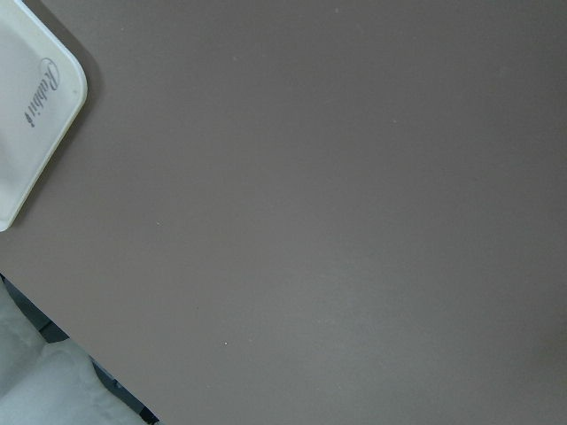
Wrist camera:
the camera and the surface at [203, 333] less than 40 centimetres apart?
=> No.
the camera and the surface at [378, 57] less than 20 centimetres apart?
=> No.
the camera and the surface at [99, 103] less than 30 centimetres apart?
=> No.
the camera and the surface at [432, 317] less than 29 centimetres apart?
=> No.
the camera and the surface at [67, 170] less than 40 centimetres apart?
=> No.
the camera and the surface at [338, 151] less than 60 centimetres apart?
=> Yes.
